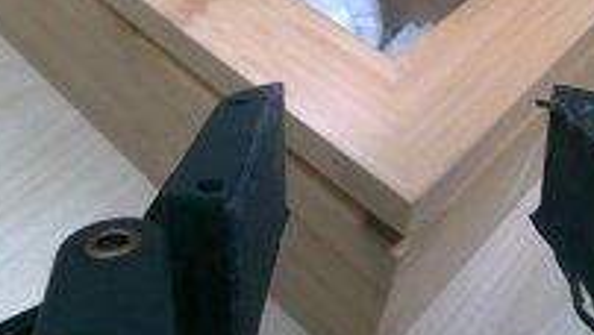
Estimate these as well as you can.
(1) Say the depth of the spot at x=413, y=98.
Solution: Approx. 4.7 inches.
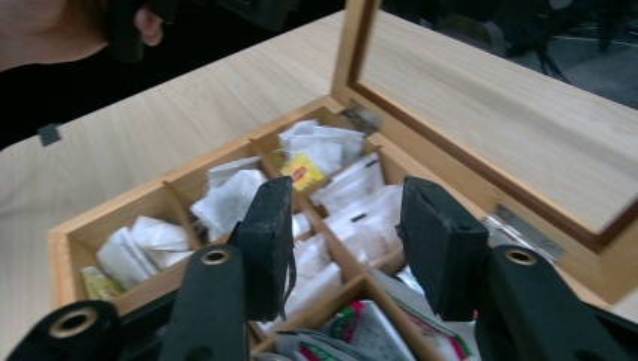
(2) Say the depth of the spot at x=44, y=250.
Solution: Approx. 11.7 inches.
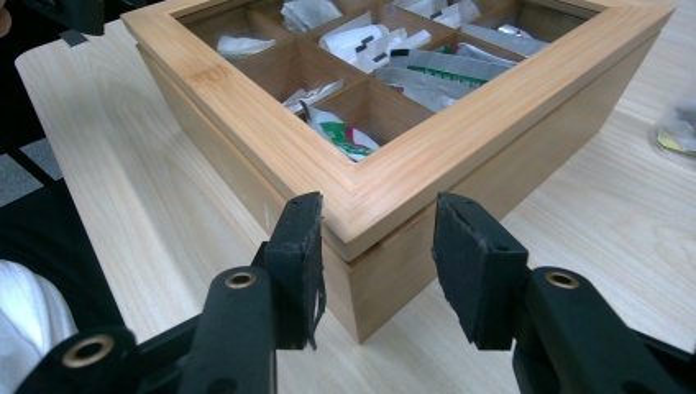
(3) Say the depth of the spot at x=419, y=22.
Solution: Approx. 9.0 inches.
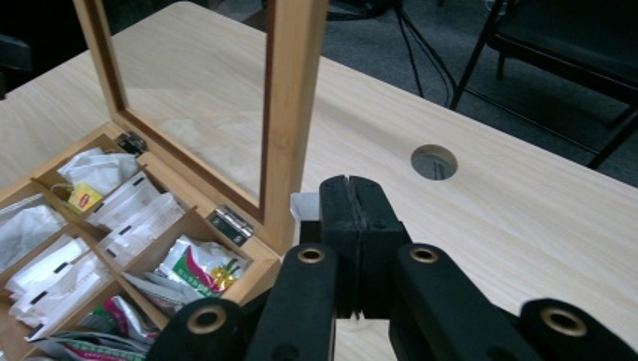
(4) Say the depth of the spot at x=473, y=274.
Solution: Approx. 11.3 inches.
